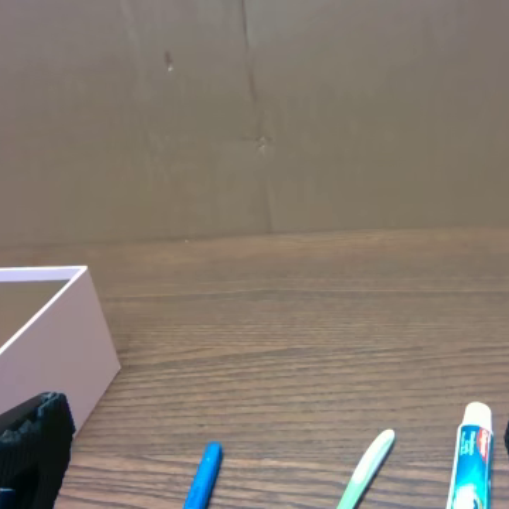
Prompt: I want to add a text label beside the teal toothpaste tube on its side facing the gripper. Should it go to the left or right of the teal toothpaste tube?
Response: left

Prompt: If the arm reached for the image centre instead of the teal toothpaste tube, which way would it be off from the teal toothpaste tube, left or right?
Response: left

